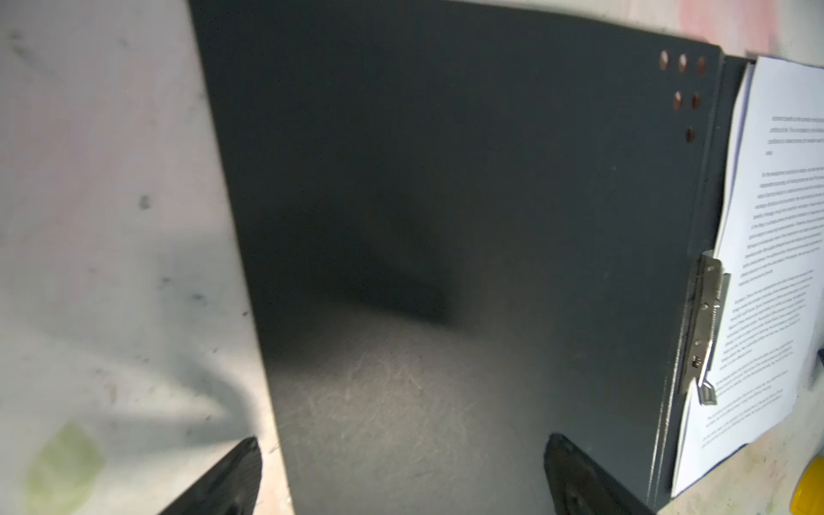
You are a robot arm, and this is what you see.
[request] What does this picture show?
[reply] A gripper is above an open dark folder with printed pages held by a metal clip on its right side, lying on a pale, blotchy surface.
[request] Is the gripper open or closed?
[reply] It is open.
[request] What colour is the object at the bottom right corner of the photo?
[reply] It is yellow.
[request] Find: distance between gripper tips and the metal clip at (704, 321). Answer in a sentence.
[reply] That's about 9.1 inches.
